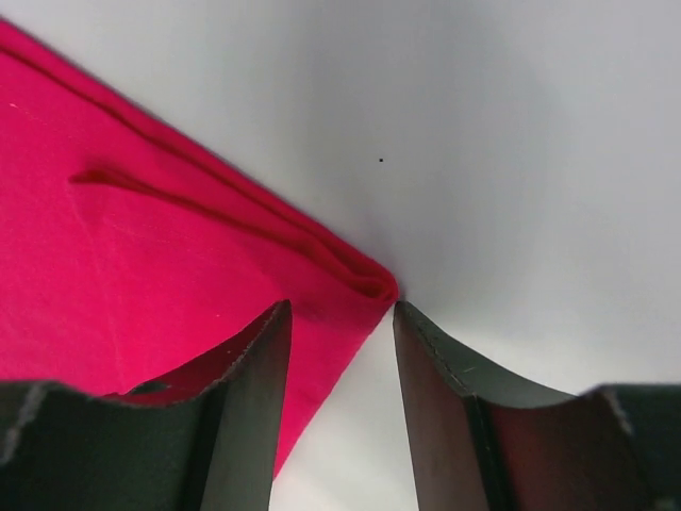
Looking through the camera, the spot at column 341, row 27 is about 10 cm away.
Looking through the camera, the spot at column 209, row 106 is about 13 cm away.
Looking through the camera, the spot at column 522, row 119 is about 10 cm away.
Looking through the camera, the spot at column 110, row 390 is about 27 cm away.
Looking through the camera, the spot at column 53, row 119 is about 15 cm away.
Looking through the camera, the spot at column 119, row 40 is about 13 cm away.
